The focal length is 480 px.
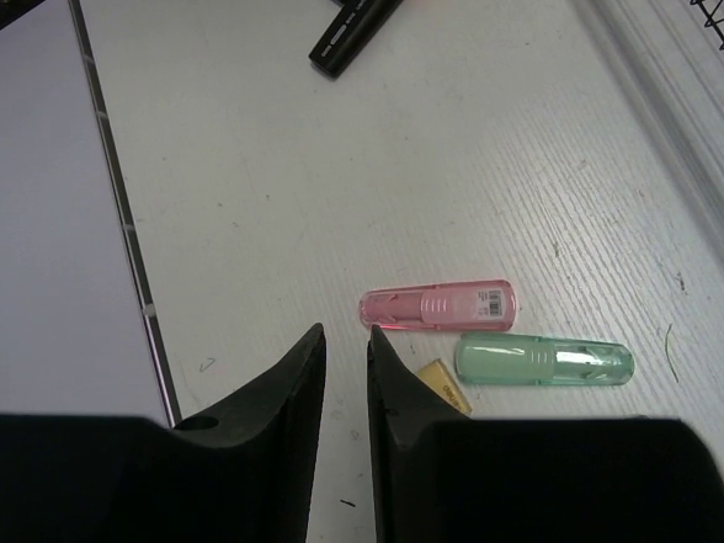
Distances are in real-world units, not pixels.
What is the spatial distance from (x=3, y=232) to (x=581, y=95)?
42.0 centimetres

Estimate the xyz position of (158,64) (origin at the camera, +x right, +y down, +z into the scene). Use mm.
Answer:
(-150, -152, 357)

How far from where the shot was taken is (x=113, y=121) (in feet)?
1.18

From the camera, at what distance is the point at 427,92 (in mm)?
293

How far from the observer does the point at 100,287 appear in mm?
337

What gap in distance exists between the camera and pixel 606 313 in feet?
0.80

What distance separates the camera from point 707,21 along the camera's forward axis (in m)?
0.25

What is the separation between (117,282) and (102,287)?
0.043ft

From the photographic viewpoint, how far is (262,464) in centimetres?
6.0

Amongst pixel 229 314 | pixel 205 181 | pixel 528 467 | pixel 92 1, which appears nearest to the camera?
pixel 528 467

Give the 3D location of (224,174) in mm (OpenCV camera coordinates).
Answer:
(-92, -65, 324)

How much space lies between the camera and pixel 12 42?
0.40m

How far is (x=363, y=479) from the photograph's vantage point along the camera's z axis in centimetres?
26.5

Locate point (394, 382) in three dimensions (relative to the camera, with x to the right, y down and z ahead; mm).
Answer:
(7, 23, 99)

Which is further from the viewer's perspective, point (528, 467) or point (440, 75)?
point (440, 75)

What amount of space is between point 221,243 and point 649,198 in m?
0.25

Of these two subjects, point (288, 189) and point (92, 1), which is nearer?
point (288, 189)

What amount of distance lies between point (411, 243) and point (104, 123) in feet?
0.84

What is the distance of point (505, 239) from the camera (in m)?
0.27

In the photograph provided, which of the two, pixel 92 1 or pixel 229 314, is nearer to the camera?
pixel 229 314

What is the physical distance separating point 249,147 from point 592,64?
8.39 inches

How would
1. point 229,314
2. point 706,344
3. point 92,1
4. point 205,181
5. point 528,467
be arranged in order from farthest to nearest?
point 92,1 → point 205,181 → point 229,314 → point 706,344 → point 528,467

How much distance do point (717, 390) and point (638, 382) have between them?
0.03 meters
